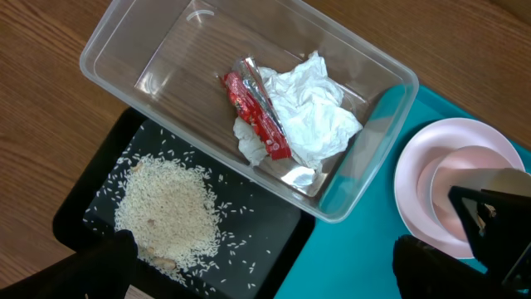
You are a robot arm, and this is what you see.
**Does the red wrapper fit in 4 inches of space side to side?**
yep

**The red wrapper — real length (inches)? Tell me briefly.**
Around 4.7 inches, longest side.

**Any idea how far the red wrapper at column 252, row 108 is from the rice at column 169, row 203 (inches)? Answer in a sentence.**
It comes to 6.5 inches.

